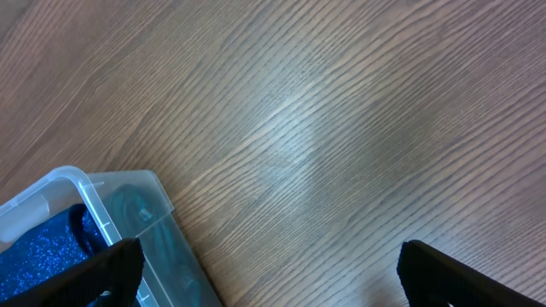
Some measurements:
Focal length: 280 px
the container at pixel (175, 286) fingertip range	30.4 cm
